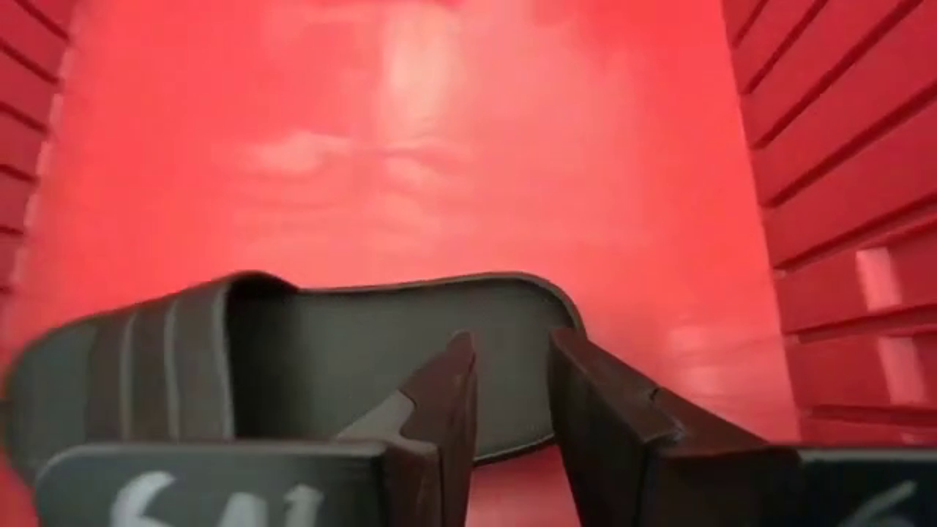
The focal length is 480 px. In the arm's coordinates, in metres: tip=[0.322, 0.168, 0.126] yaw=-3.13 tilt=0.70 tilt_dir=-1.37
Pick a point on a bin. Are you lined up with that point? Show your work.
Bin: pixel (665, 152)
Going straight down, the gripper lands at: (535, 389)
Error right in the image ≈ 0.074 m
Error up in the image ≈ 0.123 m
Image right, in the arm's axes = (cos(yaw), sin(yaw)) = (cos(-3.13), sin(-3.13)) = (-1.000, -0.012)
Image up, in the arm's axes = (-sin(yaw), cos(yaw)) = (0.012, -1.000)
Move = error right × image right + error up × image up = 0.074 × (-1.000, -0.012) + 0.123 × (0.012, -1.000) = (-0.073, -0.124) m
Target = tip + move = (0.322, 0.168) + (-0.073, -0.124) = (0.249, 0.044) m
Distance to move = √((-0.073)² + (-0.124)²) = 0.144 m
Lined up (within 0.02 m)? 0.144 ≥ 0.02, so no
